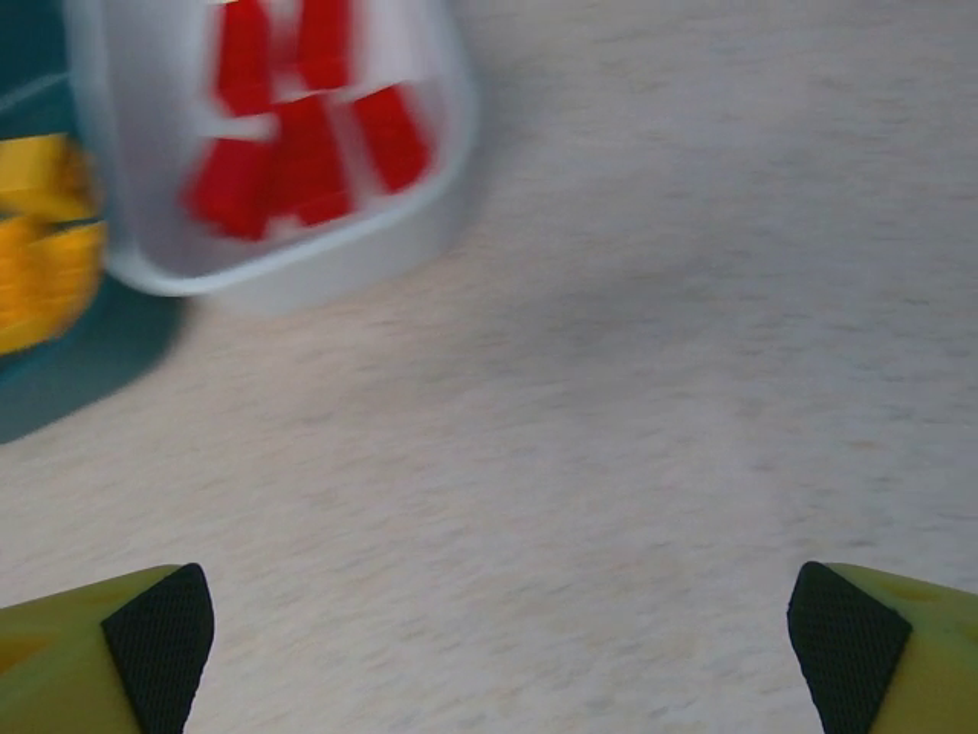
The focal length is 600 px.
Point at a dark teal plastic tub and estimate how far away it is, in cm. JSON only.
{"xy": [127, 329], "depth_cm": 27.6}
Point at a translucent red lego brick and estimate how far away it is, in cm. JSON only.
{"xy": [399, 149], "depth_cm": 28.8}
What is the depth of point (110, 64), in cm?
31.0
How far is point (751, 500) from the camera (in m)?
0.242
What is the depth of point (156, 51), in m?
0.352
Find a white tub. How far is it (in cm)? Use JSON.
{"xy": [141, 52], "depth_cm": 34.1}
